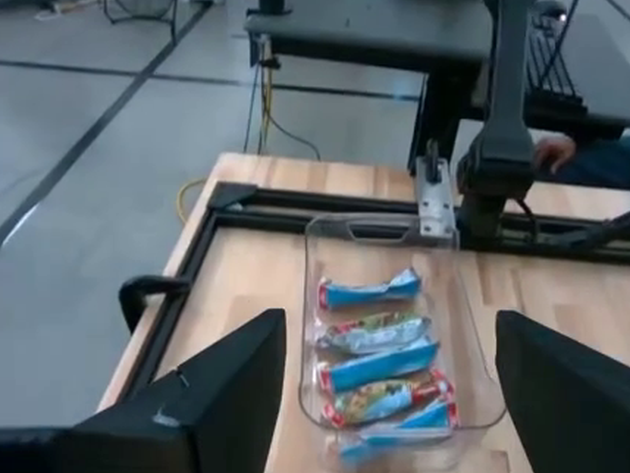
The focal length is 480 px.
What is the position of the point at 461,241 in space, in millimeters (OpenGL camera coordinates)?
(203, -7, -643)

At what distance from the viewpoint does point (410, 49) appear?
2.712ft

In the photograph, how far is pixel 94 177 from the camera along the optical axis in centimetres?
221.6

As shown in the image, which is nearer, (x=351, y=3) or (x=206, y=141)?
(x=351, y=3)

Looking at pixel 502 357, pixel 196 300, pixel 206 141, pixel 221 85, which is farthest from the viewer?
pixel 221 85

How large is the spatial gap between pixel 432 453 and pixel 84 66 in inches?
127.44

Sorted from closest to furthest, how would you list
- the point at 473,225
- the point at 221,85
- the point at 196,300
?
the point at 196,300
the point at 473,225
the point at 221,85

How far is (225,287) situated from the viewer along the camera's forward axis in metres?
0.594

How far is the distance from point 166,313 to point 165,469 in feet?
1.723

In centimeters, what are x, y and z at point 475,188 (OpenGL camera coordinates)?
(19.9, 5.9, -58.0)

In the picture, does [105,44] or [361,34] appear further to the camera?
[105,44]

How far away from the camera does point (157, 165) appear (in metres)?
2.278

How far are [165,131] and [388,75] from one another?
4.718ft

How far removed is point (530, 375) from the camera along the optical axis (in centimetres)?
8.5

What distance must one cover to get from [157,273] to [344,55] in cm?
119.8

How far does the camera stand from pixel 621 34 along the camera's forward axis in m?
3.442

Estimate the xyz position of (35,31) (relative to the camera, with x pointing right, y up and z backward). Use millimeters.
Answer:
(-1902, 1400, -3396)

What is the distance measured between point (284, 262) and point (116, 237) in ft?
4.887

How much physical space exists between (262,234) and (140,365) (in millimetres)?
239

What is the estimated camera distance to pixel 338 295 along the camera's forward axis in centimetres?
55.2

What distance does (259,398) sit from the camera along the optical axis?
0.084m

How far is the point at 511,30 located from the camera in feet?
1.855

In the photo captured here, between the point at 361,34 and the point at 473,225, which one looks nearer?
the point at 473,225
